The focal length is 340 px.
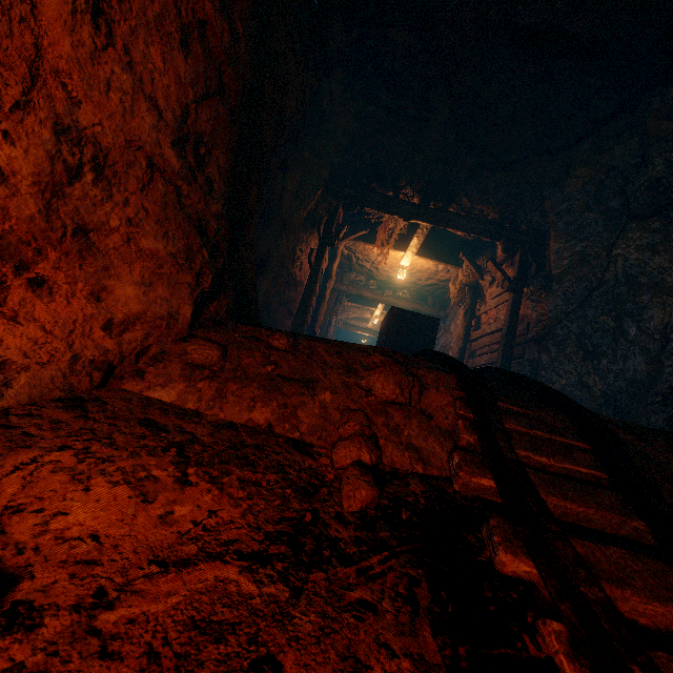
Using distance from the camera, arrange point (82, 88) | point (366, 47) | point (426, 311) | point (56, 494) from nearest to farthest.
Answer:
point (56, 494) < point (82, 88) < point (366, 47) < point (426, 311)

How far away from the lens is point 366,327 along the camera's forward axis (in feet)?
65.9

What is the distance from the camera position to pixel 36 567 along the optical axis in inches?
34.3

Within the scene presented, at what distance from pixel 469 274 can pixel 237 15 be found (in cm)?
893

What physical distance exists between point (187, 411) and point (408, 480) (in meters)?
1.23

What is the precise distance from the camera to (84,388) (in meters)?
1.76

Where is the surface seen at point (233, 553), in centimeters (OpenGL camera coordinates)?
(-32, -68, -106)

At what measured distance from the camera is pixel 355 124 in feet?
20.4

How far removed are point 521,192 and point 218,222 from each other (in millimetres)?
6662

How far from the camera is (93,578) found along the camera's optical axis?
0.88 metres

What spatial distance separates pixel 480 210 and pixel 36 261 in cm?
790

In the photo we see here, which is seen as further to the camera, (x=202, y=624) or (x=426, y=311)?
(x=426, y=311)

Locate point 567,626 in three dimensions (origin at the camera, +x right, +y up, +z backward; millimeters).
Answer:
(685, -859, -998)

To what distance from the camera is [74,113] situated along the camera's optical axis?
1.54 meters

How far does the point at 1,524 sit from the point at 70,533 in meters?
0.19

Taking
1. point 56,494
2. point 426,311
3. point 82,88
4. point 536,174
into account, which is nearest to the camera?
point 56,494

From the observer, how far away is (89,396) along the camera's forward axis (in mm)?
1732

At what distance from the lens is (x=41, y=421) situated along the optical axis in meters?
1.47

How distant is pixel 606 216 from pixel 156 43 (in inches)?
258

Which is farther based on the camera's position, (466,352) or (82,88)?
(466,352)

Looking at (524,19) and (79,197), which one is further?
(524,19)

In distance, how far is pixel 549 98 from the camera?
15.6ft

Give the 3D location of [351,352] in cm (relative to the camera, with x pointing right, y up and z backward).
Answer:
(11, -12, -241)
